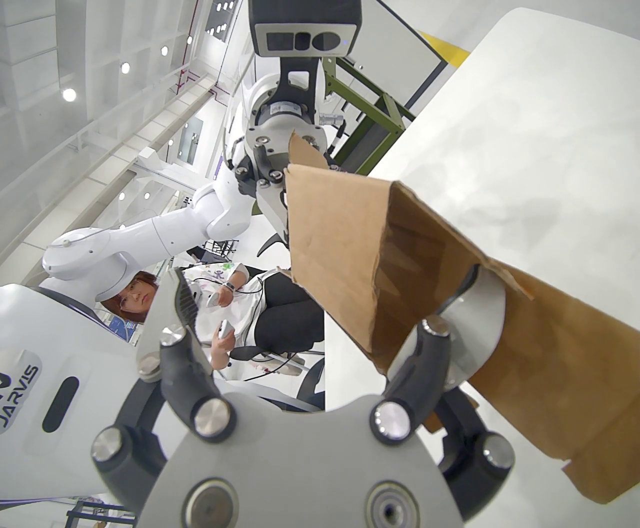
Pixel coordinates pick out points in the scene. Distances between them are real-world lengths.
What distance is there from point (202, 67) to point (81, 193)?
156.85 inches

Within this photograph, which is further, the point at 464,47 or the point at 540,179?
the point at 464,47

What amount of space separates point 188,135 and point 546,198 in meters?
6.590

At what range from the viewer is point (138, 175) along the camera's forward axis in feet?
15.244

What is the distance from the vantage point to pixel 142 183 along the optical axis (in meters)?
4.797

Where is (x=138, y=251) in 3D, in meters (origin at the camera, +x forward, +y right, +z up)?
(0.471, -0.361, -0.005)

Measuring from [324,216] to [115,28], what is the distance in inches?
233.54

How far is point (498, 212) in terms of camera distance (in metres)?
0.266

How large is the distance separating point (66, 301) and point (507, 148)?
675 millimetres

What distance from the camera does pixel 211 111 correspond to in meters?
5.243

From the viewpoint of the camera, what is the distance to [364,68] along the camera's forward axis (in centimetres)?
122.1

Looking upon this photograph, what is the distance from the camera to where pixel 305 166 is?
0.396ft

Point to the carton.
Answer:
(361, 260)

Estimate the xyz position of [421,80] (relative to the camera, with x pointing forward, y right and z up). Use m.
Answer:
(1.207, 0.557, 0.891)

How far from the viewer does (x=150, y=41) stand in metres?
4.264

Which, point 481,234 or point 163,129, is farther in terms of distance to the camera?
point 163,129

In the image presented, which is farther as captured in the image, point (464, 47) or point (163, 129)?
point (163, 129)

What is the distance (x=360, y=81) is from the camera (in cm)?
89.3
